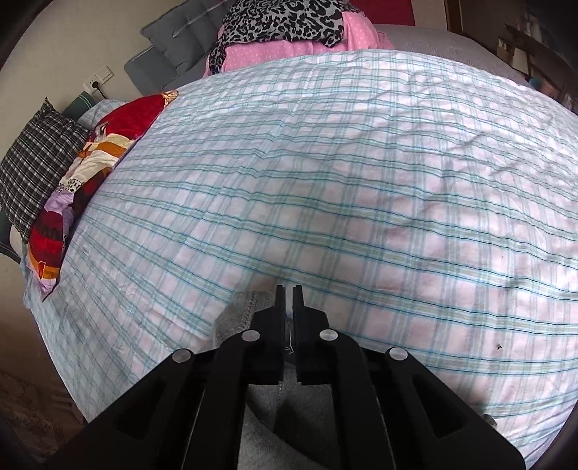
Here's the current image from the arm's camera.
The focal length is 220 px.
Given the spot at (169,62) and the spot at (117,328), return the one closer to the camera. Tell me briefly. Pretty sure it's the spot at (117,328).
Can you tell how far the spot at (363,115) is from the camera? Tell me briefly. Somewhere near 26.2 centimetres.
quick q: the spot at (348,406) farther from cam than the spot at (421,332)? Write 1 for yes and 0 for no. 0
